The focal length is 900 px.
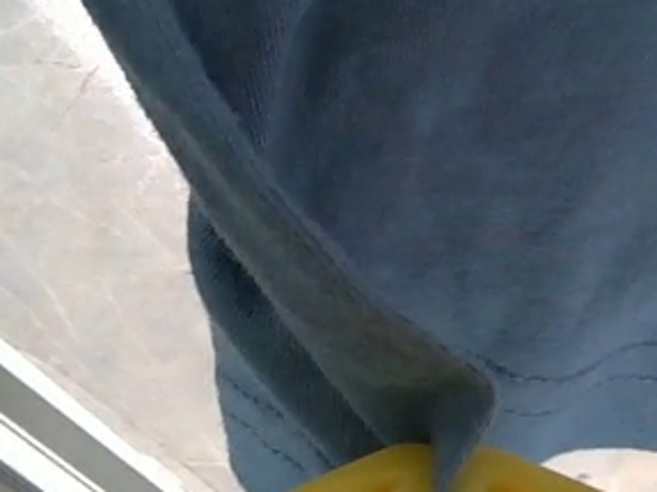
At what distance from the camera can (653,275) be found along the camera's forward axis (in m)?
0.129

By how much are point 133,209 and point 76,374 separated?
0.031 meters

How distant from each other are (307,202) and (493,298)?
0.031m

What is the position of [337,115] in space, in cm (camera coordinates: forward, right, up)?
(12.1, 0.1, 1.8)

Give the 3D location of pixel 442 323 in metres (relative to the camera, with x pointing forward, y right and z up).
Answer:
(0.134, 0.017, -0.011)

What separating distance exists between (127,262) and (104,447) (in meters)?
0.041

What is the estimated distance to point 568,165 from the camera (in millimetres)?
122

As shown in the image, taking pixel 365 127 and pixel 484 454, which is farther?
pixel 365 127

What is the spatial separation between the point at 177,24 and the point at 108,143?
0.024m

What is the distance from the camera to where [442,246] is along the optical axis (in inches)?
5.09

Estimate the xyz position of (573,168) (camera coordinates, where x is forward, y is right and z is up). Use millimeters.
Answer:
(122, 34, 11)

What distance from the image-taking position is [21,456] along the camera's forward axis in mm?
167

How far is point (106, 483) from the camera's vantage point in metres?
0.168

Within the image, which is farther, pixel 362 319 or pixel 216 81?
pixel 216 81

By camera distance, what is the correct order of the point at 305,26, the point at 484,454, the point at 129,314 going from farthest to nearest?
the point at 129,314 > the point at 305,26 > the point at 484,454

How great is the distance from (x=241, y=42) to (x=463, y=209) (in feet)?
0.127

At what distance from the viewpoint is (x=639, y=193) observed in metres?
0.123

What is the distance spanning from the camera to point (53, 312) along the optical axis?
14.3 centimetres

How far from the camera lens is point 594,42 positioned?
0.114 m

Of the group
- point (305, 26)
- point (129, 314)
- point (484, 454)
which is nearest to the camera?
point (484, 454)

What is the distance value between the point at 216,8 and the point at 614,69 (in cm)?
5.3

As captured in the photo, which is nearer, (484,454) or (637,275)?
(484,454)

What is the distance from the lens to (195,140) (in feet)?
0.367
